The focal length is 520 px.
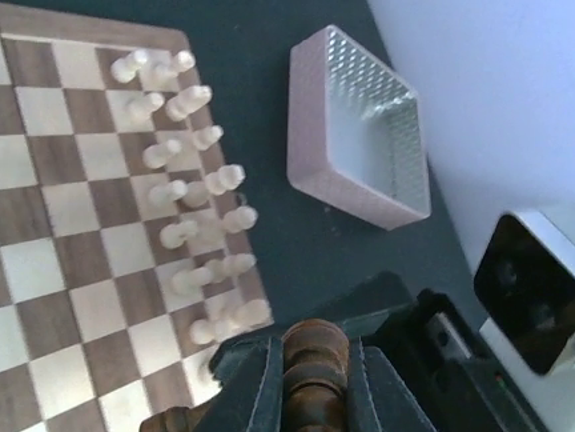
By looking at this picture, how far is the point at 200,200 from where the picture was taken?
0.371 metres

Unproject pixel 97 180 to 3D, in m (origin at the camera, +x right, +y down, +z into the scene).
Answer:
(-0.117, -0.022, 0.329)

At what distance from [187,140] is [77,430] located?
0.201 meters

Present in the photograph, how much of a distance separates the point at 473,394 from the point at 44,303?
0.224 m

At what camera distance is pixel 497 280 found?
17.1 centimetres

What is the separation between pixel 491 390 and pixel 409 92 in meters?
0.501

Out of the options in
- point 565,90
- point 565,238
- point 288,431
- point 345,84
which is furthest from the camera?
point 565,90

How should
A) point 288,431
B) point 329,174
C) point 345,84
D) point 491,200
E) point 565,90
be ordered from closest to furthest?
point 288,431 → point 329,174 → point 345,84 → point 565,90 → point 491,200

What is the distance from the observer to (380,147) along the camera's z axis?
2.062 ft

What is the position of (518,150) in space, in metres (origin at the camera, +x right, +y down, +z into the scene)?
(0.314, -0.090, 0.690)

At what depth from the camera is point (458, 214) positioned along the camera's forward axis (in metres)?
0.761

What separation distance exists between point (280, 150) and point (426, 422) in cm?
44.5

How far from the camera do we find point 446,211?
0.721 metres

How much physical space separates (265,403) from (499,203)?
719mm

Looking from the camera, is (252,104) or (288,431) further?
(252,104)

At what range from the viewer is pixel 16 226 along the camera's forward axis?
0.288m

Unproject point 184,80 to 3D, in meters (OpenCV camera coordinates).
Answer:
(-0.079, -0.104, 0.401)

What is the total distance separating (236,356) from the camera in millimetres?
175

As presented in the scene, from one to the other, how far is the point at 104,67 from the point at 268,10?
0.813ft

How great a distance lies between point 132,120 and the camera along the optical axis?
35.8 centimetres

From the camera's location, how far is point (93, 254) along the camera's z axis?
12.39 inches

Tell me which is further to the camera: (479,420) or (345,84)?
(345,84)
